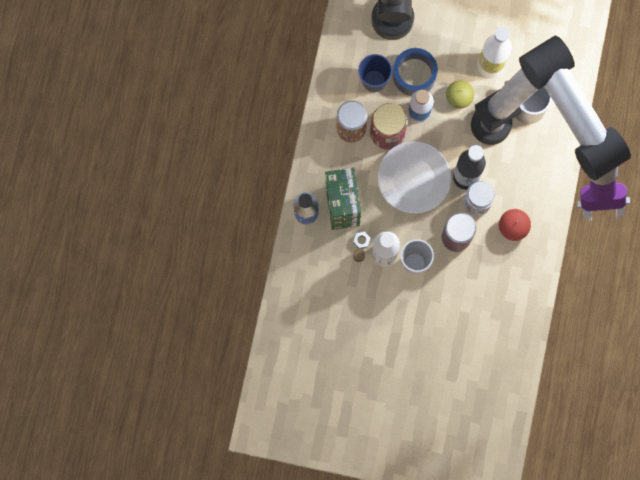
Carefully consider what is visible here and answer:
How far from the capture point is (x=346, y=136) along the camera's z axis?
10.511ft

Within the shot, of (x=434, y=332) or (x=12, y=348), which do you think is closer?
(x=434, y=332)

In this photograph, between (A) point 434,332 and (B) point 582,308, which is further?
(B) point 582,308

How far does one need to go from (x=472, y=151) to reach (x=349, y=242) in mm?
374

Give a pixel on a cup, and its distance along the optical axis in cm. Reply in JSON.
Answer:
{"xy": [375, 72], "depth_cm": 328.0}

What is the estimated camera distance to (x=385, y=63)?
3220 mm

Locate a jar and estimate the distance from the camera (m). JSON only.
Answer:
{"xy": [479, 198], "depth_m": 3.131}

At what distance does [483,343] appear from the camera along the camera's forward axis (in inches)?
125.02

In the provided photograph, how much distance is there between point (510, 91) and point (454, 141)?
1.395ft

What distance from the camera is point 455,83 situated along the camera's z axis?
322.5cm

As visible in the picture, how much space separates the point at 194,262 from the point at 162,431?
474mm

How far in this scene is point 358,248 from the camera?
10.454ft

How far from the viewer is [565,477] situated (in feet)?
12.955

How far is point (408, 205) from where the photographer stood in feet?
10.553

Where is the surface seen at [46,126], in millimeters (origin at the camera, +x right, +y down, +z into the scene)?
(-776, -322, 4134)

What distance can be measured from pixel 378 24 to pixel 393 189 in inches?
14.74

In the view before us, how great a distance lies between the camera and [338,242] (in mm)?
3218

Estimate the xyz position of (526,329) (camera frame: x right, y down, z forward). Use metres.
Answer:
(0.451, 0.195, 3.180)
